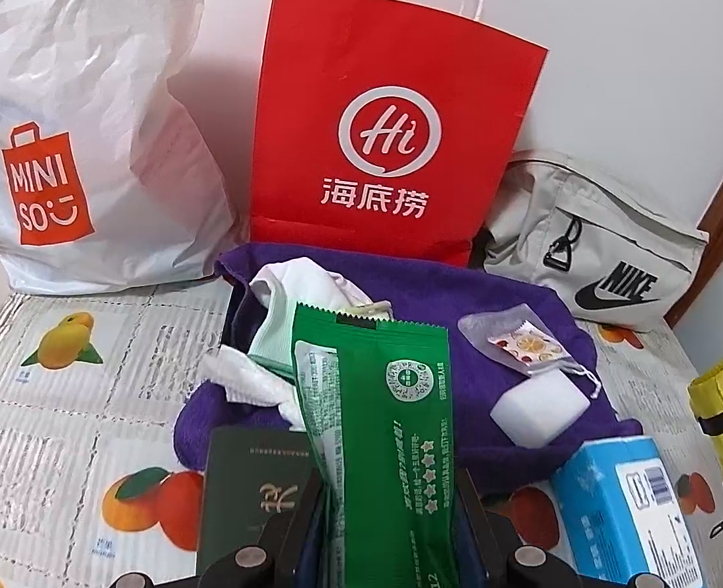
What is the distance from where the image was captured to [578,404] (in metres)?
0.295

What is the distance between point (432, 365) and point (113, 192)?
0.844ft

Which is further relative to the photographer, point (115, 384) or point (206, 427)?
point (115, 384)

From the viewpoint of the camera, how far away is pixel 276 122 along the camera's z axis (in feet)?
1.051

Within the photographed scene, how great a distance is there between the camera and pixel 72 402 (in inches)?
9.68

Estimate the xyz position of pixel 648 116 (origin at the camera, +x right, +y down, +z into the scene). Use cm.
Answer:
(38.8, -27.7, 42.9)

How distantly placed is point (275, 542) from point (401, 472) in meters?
0.039

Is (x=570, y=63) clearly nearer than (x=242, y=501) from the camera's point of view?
No

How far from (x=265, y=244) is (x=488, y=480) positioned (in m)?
0.278

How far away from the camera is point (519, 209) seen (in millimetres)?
417

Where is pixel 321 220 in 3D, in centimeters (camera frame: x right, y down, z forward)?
(-3.8, -7.1, 38.3)

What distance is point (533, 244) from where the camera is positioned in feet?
1.384

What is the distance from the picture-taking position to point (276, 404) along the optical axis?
0.837 ft

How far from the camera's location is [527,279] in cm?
42.6

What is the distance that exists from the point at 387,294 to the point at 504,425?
0.552ft

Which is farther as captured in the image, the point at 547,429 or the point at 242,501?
the point at 547,429

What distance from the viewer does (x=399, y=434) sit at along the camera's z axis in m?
0.109

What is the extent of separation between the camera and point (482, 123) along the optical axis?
32.4 cm

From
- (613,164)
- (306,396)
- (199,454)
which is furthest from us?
(613,164)

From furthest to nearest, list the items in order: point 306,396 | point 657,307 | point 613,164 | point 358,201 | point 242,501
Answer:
1. point 613,164
2. point 657,307
3. point 358,201
4. point 242,501
5. point 306,396

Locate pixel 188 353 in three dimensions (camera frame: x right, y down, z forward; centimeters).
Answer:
(-14.0, 4.3, 30.5)

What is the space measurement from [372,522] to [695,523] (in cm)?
40.4

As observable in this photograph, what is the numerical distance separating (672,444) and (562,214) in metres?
0.287
